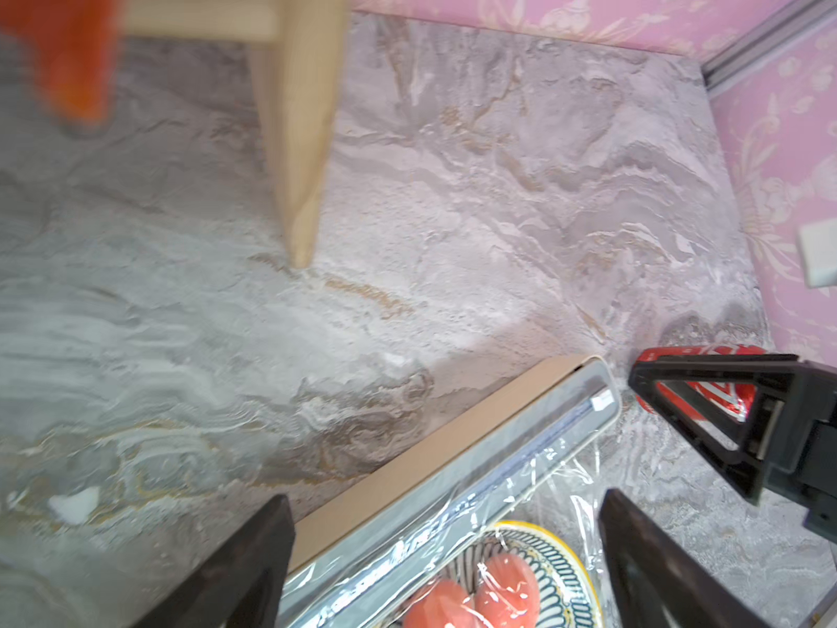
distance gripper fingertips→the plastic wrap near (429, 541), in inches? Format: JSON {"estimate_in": 5.6}
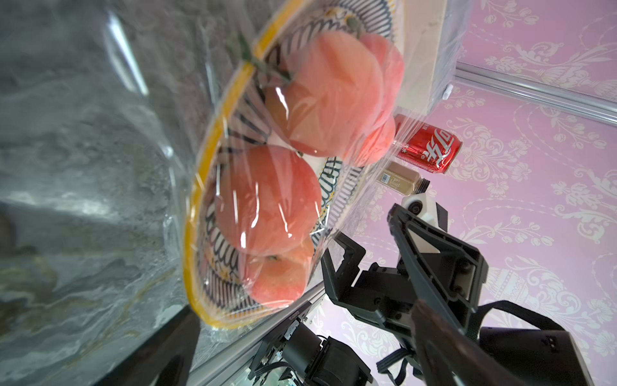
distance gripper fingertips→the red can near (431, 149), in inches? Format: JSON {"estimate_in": 13.1}
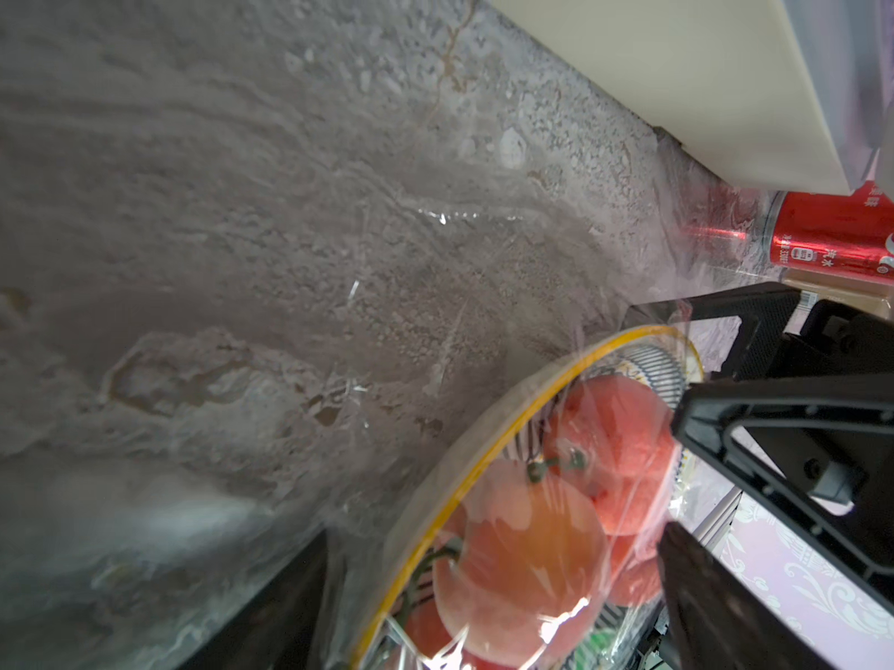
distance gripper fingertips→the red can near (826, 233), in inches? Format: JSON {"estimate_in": 12.3}
